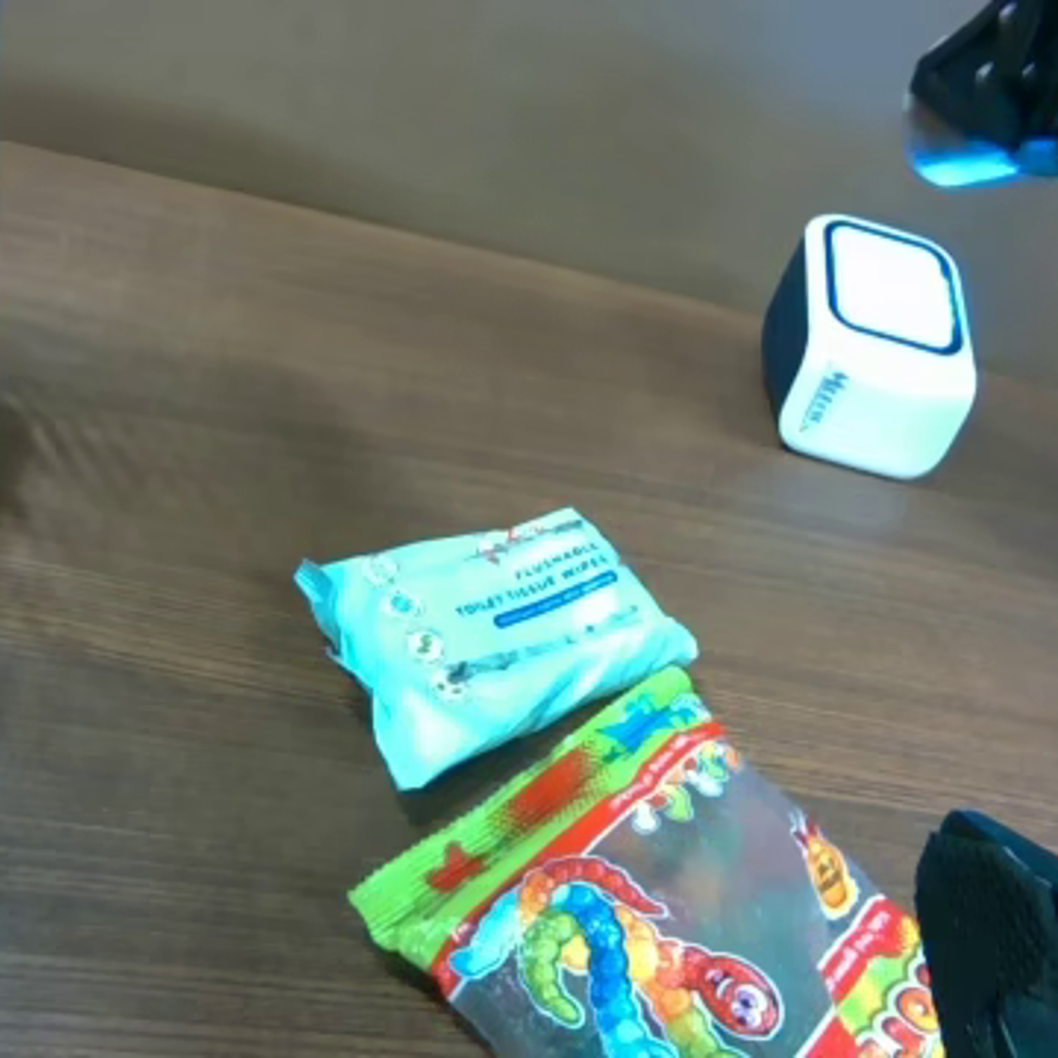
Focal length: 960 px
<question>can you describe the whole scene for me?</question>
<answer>a brown wood-grain surface runs up to a plain greyish background, with a light teal pack of wipes lying near the middle and a colorful candy bag with cartoon worms just below it. a rounded white cube with a dark side and a bright square face sits toward the upper right. dark gripper parts poke in from the right side.</answer>
<question>is the white cube scanner at 874,351 thinner than 70 millimetres across
Answer yes or no.</question>
<answer>no</answer>
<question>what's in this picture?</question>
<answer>a pack of flushable toilet tissue wipes, a bag of gummy worm candy and a white and dark cube-shaped device sit on a brown wooden surface, with dark gripper parts at the right edge.</answer>
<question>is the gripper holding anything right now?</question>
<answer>it doesn't look like it's holding anything, though one dark finger is right by the candy bag.</answer>
